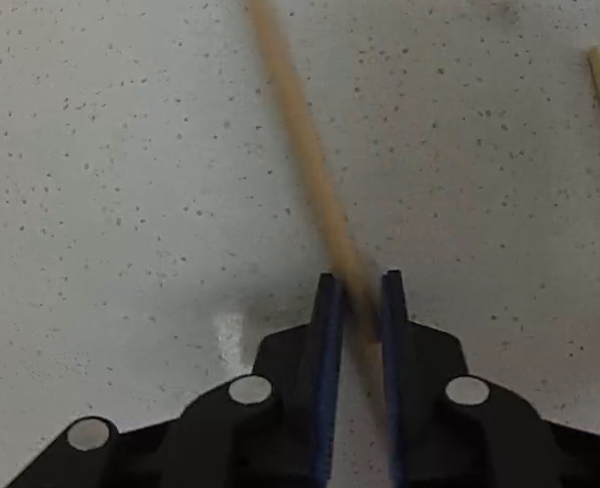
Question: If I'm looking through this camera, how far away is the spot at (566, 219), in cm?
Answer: 12.4 cm

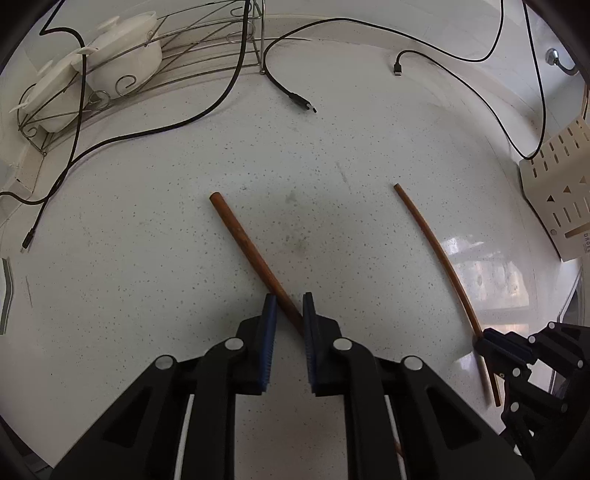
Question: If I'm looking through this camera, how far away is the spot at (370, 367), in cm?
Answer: 6.4 cm

